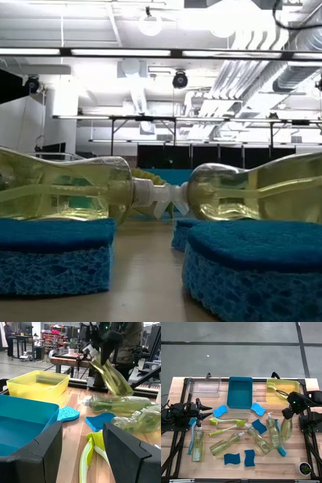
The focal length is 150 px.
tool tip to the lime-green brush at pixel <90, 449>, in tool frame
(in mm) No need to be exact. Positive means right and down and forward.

(27, 143, 162)

